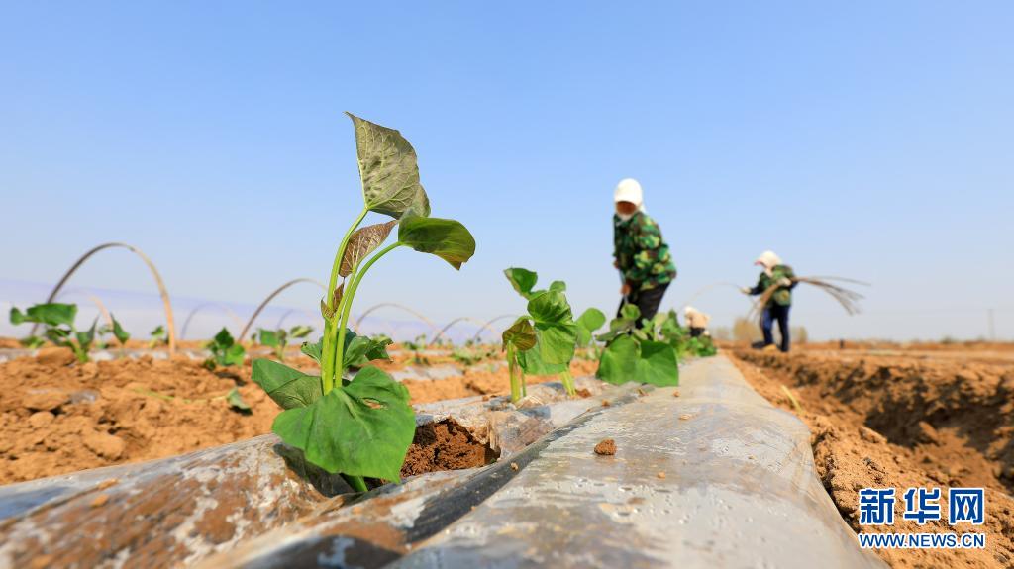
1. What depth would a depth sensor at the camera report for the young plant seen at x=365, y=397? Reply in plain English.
It's 38.0 cm away.
